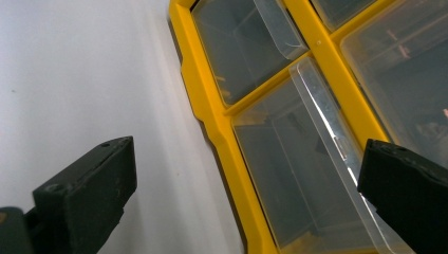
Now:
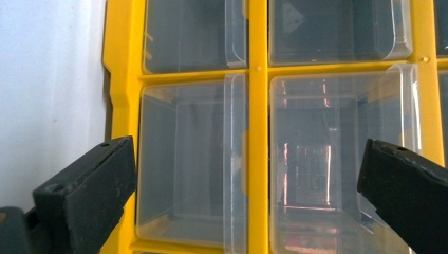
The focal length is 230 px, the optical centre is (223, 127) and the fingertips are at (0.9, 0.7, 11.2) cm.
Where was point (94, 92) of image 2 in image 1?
[198, 142]
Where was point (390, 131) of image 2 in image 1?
out of view
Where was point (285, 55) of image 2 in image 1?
[341, 11]
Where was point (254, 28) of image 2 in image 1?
[295, 10]
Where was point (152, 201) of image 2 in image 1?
[286, 221]
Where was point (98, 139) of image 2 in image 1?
[216, 178]
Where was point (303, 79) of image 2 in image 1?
[380, 18]
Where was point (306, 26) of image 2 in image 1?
out of view
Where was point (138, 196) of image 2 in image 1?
[268, 220]
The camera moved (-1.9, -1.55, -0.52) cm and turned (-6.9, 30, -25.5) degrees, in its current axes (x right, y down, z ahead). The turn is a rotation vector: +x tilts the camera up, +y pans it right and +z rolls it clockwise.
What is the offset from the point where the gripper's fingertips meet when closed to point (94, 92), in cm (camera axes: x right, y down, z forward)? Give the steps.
Same point in image 1: (198, 142)
Lens distortion: small
With the camera's turn undone = (198, 142) rotated by (6.9, -30, 25.5) degrees = (61, 68)
Parallax in x = 61 - 94 = -33 px
Pixels from centre = 61 - 223 = -162 px
Depth = (focal length · move right - pixels from centre · move ahead) / parallax = (230 · (-1.9) - (-162) · (-0.52)) / (-33) = (-437 - 84.24) / (-33) = -521.24 / (-33) = 15.8 cm
Right of the camera = (x - centre x) · depth / focal length = (94 - 223) · 15.8 / 230 = -8.9 cm
Down from the camera = (y - centre y) · depth / focal length = (92 - 127) · 15.8 / 230 = -2.4 cm
From the fingertips = (right, down, depth) - fingertips = (-8.9, -2.4, 15.8) - (0.9, 0.7, 11.2) = (-9.8, -3.1, 4.6) cm
Is that point where the fingertips would close? no
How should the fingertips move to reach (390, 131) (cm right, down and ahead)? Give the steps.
Same point in image 1: out of view, so can't triangulate
Estimated depth ≈ 13.9 cm
Right of the camera = (x - centre x) · depth / focal length = (390 - 223) · 13.9 / 230 = 10.1 cm
Down from the camera = (y - centre y) · depth / focal length = (131 - 127) · 13.9 / 230 = 0.2 cm
From the fingertips = (right, down, depth) - fingertips = (10.1, 0.2, 13.9) - (0.9, 0.7, 11.2) = (9.2, -0.5, 2.7) cm
Is that point where the fingertips would close? no
